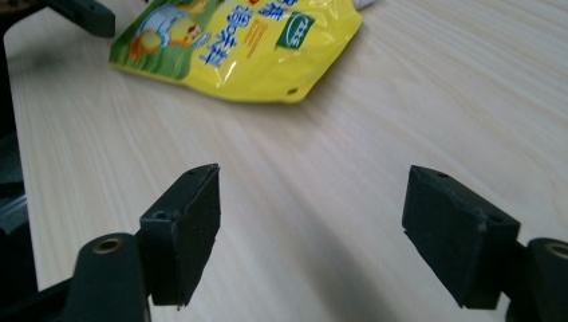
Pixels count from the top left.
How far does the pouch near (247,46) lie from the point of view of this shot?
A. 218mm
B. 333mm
A

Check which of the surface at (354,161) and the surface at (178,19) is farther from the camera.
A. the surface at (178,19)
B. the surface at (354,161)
A

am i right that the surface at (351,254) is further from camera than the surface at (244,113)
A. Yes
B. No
B

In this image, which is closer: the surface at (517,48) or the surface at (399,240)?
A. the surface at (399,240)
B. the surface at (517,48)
A

